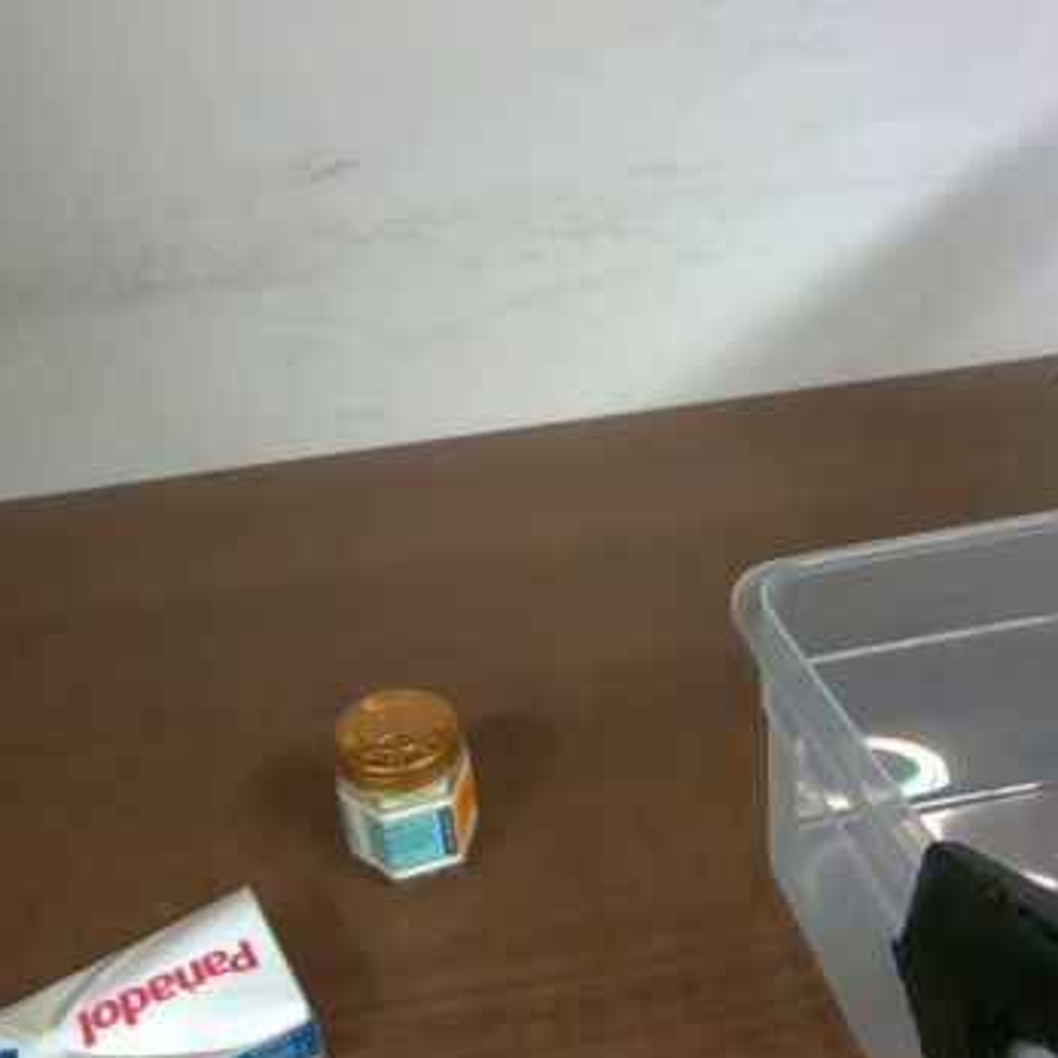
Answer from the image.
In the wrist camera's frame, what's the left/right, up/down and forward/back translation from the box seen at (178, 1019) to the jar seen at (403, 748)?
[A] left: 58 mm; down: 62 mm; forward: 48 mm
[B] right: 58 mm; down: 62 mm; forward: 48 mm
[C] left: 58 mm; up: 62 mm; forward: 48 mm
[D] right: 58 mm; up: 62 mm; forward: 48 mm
D
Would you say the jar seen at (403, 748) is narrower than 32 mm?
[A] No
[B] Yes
A
